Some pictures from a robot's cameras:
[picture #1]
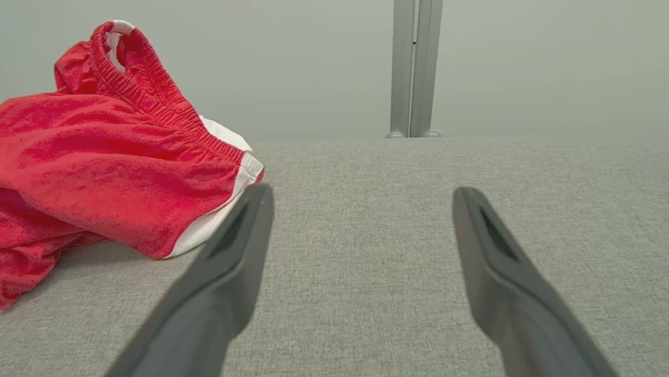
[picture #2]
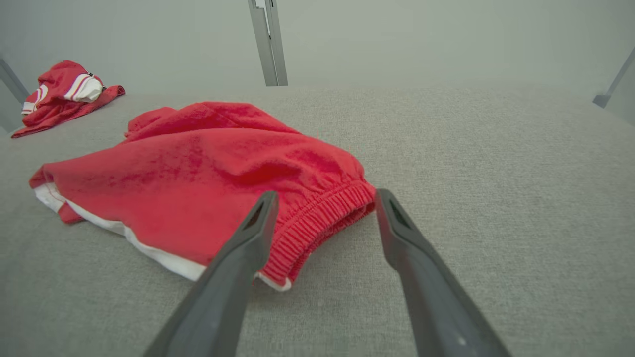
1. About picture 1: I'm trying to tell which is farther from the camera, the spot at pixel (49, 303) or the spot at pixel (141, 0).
the spot at pixel (141, 0)
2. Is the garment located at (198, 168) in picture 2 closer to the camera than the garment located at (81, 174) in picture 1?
yes
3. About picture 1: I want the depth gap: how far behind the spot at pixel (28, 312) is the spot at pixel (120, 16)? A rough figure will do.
roughly 42 centimetres
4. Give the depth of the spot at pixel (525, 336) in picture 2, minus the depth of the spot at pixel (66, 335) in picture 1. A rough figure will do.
-12 centimetres
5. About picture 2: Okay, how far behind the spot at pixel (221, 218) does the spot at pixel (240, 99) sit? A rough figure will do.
roughly 22 centimetres
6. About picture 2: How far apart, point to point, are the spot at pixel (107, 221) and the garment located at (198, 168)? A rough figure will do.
roughly 9 centimetres
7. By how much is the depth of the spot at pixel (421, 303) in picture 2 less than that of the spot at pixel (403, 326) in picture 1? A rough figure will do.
19 centimetres
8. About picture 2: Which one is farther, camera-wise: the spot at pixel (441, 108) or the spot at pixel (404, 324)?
the spot at pixel (441, 108)
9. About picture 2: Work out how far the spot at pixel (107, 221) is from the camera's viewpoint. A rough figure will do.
roughly 20 centimetres
